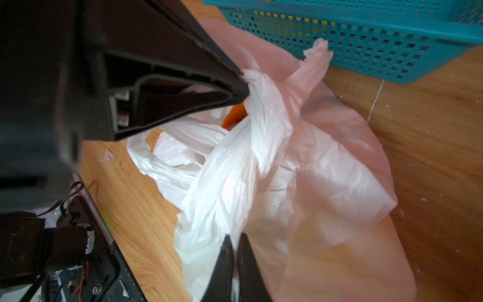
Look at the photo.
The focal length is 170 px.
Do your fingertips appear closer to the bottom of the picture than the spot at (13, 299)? no
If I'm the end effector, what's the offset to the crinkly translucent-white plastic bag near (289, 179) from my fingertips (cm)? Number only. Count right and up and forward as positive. (3.3, 2.6, 1.8)
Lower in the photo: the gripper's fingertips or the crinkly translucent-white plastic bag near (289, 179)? the gripper's fingertips
